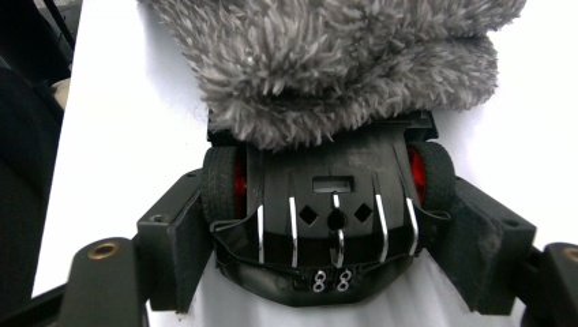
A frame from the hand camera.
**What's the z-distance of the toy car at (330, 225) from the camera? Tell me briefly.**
Approximately 7.1 cm.

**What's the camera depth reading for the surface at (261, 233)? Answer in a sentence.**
I'd say 6.9 cm.

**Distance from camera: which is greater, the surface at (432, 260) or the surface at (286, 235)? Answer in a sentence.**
The surface at (432, 260) is deeper.

